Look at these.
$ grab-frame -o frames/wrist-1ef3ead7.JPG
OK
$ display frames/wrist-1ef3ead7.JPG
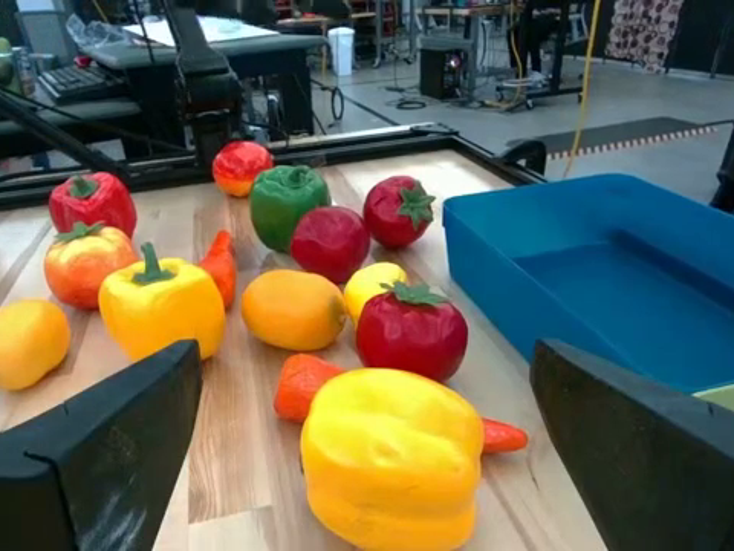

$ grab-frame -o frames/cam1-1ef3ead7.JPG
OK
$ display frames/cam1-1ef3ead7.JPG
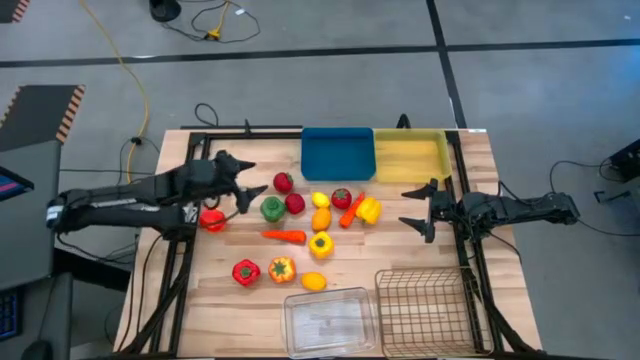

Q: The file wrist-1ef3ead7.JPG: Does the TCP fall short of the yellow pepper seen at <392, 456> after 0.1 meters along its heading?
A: no
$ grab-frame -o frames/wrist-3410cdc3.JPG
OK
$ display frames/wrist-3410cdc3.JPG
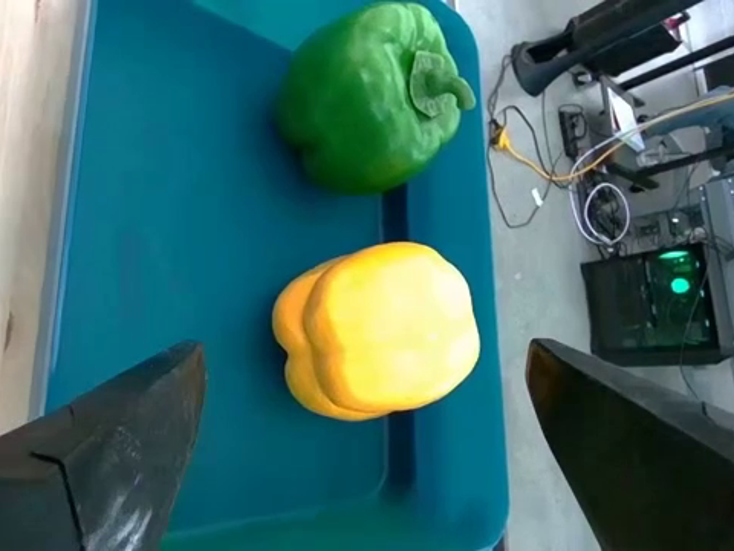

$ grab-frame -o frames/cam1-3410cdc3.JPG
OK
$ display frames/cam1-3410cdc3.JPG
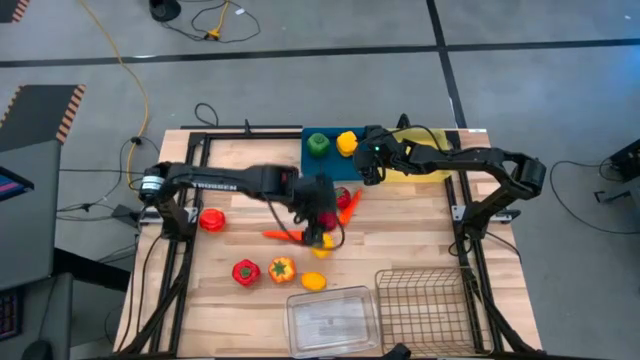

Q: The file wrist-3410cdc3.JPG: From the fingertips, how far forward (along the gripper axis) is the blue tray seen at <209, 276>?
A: approx. 0.109 meters
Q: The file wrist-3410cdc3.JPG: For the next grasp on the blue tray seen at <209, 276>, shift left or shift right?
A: left
